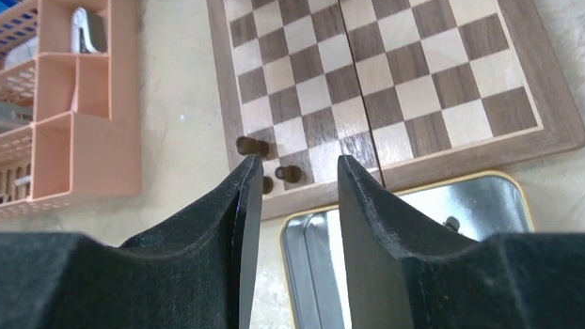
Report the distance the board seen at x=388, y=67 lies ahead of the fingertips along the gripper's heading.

16.6 cm.

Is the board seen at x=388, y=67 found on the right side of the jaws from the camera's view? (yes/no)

Yes.

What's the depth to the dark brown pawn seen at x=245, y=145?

36.3 cm.

